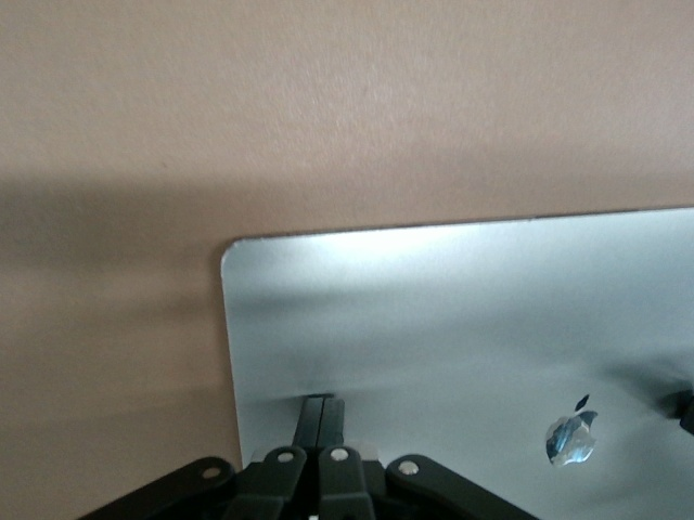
Which is closer to where the photo was taken from, the spot at pixel x=213, y=124 or the apple logo? (Use "N/A" if it's out of view.)
Answer: the spot at pixel x=213, y=124
Estimate the camera's range to the lid at x=457, y=324. (in mm)
(Use "N/A" if it's out of view.)
Answer: 173 mm
depth of the spot at pixel x=163, y=38
(in mm)
Answer: 127 mm
How far does the spot at pixel x=9, y=282 sit from the spot at pixel x=154, y=209? (in mm)
Answer: 50 mm
